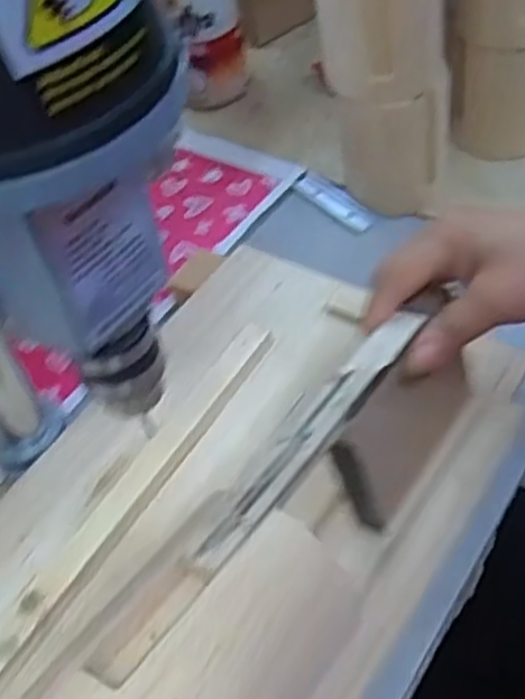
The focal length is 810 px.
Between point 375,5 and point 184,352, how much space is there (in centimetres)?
24.1

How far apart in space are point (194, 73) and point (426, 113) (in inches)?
9.56

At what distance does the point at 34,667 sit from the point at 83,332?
7.62 inches

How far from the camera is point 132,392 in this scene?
1.011 feet

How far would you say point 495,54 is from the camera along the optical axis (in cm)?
54.2

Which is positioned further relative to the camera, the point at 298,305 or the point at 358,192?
the point at 358,192

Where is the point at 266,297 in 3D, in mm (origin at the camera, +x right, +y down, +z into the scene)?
(3, -34, 515)

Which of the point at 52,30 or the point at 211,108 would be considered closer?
the point at 52,30

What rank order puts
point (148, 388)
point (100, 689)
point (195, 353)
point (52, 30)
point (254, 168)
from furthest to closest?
1. point (254, 168)
2. point (195, 353)
3. point (148, 388)
4. point (100, 689)
5. point (52, 30)

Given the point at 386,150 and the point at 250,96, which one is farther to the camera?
the point at 250,96

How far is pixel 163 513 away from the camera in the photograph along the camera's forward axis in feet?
1.379

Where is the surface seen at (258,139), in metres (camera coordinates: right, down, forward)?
(-0.003, -0.181, 0.685)

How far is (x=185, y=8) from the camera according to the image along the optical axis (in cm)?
63.0

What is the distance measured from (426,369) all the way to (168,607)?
0.494 feet

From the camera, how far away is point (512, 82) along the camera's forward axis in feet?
1.859

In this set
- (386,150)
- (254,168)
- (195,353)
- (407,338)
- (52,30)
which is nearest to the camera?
(52,30)

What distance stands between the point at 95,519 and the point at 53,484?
0.121 feet

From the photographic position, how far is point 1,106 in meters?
0.179

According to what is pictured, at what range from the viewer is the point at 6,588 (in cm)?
41.7

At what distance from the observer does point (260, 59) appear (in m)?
0.774

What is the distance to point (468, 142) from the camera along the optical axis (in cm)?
63.2

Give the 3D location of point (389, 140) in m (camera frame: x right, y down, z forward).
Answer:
(0.088, -0.145, 0.546)

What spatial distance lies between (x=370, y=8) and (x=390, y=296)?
21.0 centimetres
